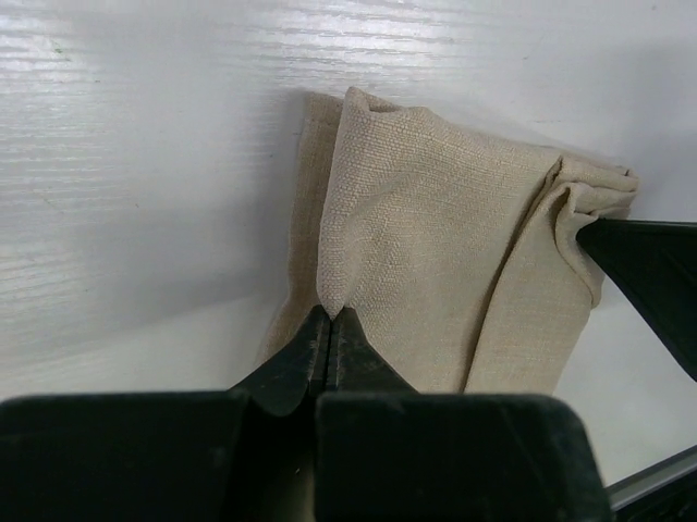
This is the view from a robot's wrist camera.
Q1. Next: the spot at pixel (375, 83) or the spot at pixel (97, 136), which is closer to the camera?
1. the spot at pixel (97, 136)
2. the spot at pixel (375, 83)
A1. 1.

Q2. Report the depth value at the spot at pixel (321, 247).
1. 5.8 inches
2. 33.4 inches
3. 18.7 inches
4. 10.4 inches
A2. 1.

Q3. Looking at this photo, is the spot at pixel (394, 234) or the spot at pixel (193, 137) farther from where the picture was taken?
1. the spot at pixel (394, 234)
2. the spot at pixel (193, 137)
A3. 1.

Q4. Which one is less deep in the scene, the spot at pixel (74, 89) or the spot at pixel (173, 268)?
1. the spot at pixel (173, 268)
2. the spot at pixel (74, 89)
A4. 2.

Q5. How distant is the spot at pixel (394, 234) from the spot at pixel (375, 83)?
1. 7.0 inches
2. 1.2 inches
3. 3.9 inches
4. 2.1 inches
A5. 4.

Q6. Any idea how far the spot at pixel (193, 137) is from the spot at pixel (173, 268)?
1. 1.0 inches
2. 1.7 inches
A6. 2.

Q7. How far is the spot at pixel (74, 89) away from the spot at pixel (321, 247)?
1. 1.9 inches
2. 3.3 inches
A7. 2.

